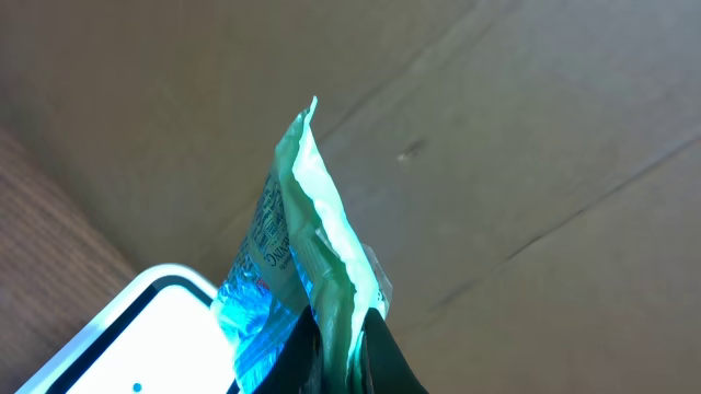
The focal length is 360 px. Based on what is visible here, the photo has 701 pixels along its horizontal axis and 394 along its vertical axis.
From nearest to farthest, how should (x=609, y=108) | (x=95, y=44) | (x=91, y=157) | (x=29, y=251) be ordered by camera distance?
1. (x=609, y=108)
2. (x=29, y=251)
3. (x=95, y=44)
4. (x=91, y=157)

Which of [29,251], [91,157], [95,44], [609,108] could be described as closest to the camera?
[609,108]

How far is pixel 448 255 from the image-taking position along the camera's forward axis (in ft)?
0.797

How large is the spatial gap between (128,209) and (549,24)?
0.326m

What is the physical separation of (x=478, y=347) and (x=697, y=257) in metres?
0.143

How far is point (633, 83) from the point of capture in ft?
0.657

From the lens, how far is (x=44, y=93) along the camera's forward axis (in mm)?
283

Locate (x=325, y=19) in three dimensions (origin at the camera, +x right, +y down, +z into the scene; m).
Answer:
(-0.014, -0.114, 0.228)

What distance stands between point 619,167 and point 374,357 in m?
0.219

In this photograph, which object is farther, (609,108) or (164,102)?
(164,102)

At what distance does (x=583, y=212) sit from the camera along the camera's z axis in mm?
220

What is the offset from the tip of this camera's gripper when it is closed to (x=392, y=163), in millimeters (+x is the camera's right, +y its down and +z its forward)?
(30, -56, 143)

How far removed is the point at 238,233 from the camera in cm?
27.2

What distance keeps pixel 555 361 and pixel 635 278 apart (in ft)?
0.250

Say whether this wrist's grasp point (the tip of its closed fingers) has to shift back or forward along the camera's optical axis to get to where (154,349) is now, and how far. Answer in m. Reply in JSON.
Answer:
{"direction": "forward", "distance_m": 0.074}

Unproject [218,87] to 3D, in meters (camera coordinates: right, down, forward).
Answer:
(-0.092, -0.077, 0.252)

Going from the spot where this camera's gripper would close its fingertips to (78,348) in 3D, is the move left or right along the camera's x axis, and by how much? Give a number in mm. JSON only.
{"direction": "left", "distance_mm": 115}

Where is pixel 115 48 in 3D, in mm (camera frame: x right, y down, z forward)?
(-173, -110, 263)

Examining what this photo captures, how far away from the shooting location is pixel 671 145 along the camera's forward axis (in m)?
0.203

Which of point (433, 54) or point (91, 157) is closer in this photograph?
point (433, 54)

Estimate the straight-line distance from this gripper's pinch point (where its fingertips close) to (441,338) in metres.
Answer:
0.189

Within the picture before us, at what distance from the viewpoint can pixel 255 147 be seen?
0.839 ft

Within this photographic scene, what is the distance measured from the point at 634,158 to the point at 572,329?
0.118 m

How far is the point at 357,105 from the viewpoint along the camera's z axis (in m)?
0.235

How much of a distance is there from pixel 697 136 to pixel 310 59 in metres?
0.232

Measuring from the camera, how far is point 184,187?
274 millimetres

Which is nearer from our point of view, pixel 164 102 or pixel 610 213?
pixel 610 213
